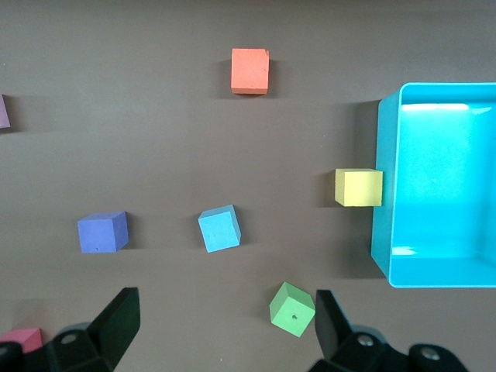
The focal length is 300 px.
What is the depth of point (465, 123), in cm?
54.2
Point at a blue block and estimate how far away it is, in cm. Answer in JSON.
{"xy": [104, 234], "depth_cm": 51.8}
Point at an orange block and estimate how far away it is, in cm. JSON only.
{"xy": [250, 62], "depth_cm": 47.4}
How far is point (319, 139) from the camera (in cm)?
55.1
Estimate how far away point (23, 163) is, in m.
0.562
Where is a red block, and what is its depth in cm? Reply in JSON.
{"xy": [28, 337], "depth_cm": 58.2}
